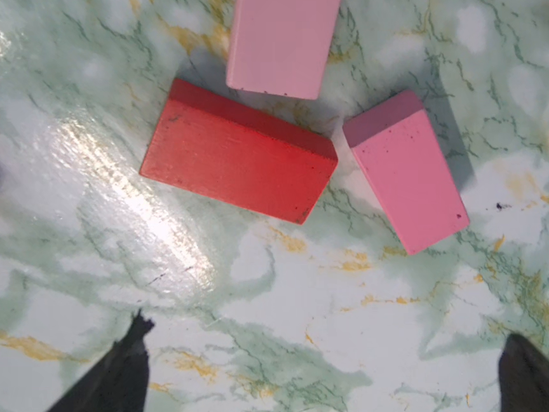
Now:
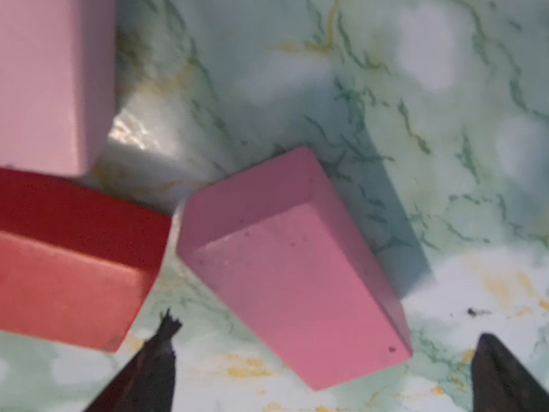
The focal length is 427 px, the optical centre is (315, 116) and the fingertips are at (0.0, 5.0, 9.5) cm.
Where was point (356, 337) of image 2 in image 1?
[439, 204]
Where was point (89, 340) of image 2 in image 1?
[288, 215]
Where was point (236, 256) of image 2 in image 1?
[381, 146]
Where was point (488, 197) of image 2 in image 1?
[506, 118]
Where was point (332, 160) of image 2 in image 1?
[421, 97]
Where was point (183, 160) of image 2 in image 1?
[341, 102]
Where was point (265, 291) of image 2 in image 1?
[393, 171]
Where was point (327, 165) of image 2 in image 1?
[419, 100]
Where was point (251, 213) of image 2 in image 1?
[390, 120]
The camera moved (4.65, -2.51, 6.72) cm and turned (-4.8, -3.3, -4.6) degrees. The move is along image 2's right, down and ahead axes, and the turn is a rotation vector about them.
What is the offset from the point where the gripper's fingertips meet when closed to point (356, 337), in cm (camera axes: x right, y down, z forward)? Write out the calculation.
In image 1: (439, 204)
Lens distortion: small
Without the rotation = (439, 204) rotated by (4.8, 3.3, 4.6) degrees = (458, 179)
Parallax in y = 179 - 337 = -158 px
Pixels from centre = 179 - 116 = 63 px
Depth = (focal length × move down - pixels from centre × move ahead) / parallax = (427 × (-2.51) - 63 × 6.72) / (-158) = (-1071.77 - 423.36) / (-158) = -1495.13 / (-158) = 9.5 cm
Right of the camera ≈ 0.9 cm
Down from the camera ≈ 4.6 cm
From the fingertips = (right, down, depth) - fingertips = (0.9, 4.6, 9.5) - (0.0, 5.0, 9.5) = (0.9, -0.4, 0.0) cm
Would the fingertips close on that exact spot? yes
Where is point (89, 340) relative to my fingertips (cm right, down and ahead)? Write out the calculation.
In image 1: (288, 215)
Lens distortion: small
Without the rotation = (288, 215) rotated by (4.8, 3.3, 4.6) degrees = (307, 176)
Parallax in x = 307 - 89 = 218 px
Pixels from centre = 307 - 315 = -8 px
Depth = (focal length × move right - pixels from centre × move ahead) / parallax = (427 × 4.65 - (-8) × 6.72) / 218 = (1985.55 - (-53.76)) / 218 = 2039.31 / 218 = 9.4 cm
Right of the camera ≈ -5.0 cm
Down from the camera ≈ 4.6 cm
From the fingertips = (right, down, depth) - fingertips = (-5.0, 4.6, 9.4) - (0.0, 5.0, 9.5) = (-5.0, -0.4, -0.1) cm
Would the fingertips close on that exact spot? no
